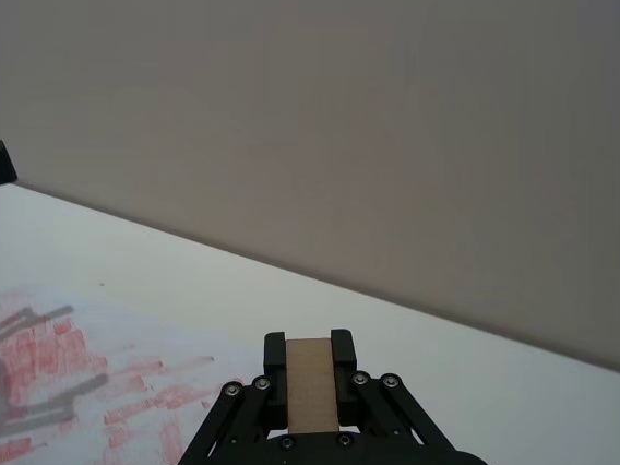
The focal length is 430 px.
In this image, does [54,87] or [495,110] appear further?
[54,87]

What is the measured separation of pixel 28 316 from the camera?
344 millimetres

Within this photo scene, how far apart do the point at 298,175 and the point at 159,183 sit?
164 millimetres

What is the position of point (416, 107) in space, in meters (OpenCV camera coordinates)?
(0.076, -0.089, 0.309)

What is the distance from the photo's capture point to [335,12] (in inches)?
11.74

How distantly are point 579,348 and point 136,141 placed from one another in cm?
44.7

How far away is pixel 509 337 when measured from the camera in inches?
14.81

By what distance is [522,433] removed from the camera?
0.300 meters

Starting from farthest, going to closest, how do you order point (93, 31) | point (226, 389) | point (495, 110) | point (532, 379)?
point (93, 31)
point (532, 379)
point (495, 110)
point (226, 389)

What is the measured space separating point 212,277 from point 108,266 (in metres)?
0.098

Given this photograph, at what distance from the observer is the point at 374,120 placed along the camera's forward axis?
32.6 centimetres

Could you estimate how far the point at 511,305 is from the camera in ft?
1.180

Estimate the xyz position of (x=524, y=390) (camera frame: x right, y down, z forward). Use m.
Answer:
(0.162, 0.119, 0.327)

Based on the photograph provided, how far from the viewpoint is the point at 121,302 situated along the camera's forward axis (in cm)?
36.5

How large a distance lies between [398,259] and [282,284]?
0.110 metres

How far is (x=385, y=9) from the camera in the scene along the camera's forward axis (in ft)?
0.934

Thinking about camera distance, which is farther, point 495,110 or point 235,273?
point 235,273

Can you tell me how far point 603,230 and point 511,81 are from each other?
12.4 cm

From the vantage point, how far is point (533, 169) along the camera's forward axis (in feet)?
0.984

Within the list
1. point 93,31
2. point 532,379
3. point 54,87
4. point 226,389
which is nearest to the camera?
point 226,389

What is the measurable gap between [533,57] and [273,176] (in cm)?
21.8

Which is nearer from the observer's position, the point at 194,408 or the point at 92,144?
the point at 194,408

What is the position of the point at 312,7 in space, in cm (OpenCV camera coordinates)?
(0.2, -15.9, 30.2)
